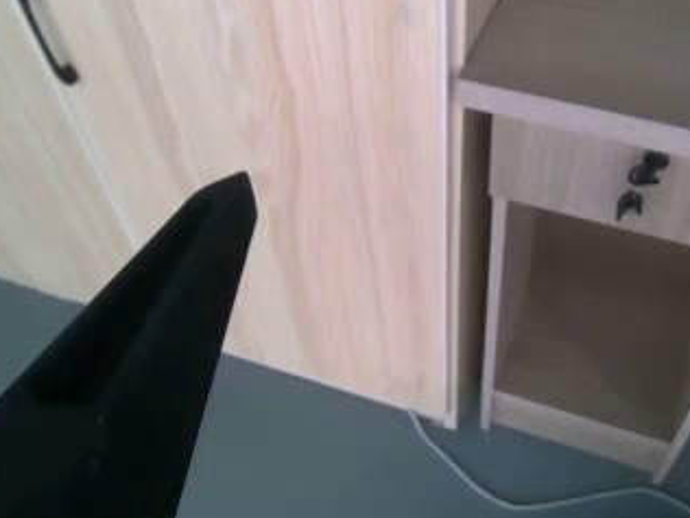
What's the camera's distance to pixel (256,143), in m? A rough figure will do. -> 0.70 m
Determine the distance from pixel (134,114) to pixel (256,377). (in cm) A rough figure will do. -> 52 cm
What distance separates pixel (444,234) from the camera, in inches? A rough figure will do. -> 27 in
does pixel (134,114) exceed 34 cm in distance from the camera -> yes
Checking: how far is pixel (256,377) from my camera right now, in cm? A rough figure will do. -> 114 cm
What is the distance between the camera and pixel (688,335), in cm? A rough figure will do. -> 95 cm
